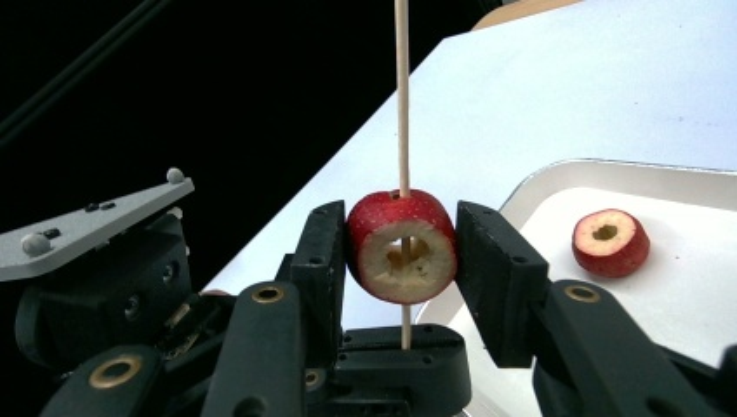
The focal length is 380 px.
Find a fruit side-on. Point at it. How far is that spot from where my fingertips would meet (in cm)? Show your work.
Where the fingertips would meet: at (397, 230), depth ≈ 11.2 cm
Fruit side-on: at (402, 264), depth ≈ 8.4 cm
Ahead = object depth − fingertip depth = 8.4 − 11.2 = -2.8 cm
Right of the fingertips ≈ -0.1 cm
Down from the fingertips ≈ 0.6 cm
Total distance = √(ahead² + right² + down²) = √((-2.8)² + (-0.1)² + 0.6²) = 2.9 cm
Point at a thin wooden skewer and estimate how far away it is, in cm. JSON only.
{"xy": [402, 18], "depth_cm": 10.0}
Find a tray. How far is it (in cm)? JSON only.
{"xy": [677, 296], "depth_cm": 15.5}
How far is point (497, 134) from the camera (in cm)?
31.9
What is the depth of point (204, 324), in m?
0.140
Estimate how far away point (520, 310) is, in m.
0.070
